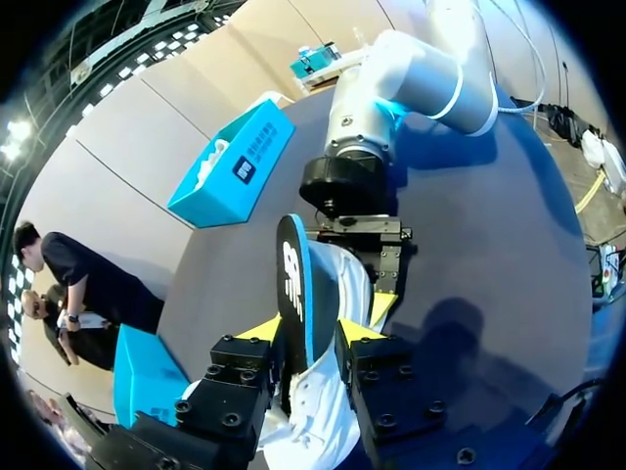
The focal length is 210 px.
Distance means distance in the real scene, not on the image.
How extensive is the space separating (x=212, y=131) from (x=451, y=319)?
2155 mm

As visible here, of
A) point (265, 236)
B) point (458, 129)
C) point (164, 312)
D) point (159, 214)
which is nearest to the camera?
point (458, 129)

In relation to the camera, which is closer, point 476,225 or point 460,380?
point 460,380

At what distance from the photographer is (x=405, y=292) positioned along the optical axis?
21.5cm

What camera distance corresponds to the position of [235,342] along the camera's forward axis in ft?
0.277

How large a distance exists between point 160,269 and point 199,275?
1101 millimetres

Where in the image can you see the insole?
(291, 295)

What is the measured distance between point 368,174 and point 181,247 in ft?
5.299

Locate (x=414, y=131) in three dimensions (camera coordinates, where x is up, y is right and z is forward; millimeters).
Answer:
(209, 199, 325)

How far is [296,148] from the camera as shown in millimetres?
525

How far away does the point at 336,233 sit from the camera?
0.755ft

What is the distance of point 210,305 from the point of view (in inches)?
15.62

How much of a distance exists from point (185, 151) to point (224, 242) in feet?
4.841

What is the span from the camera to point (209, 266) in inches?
18.60

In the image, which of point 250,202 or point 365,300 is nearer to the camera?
point 365,300

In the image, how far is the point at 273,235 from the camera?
0.391 m

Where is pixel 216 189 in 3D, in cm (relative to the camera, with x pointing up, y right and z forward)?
(10.7, -20.1, 39.9)

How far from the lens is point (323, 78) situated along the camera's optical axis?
4.641ft
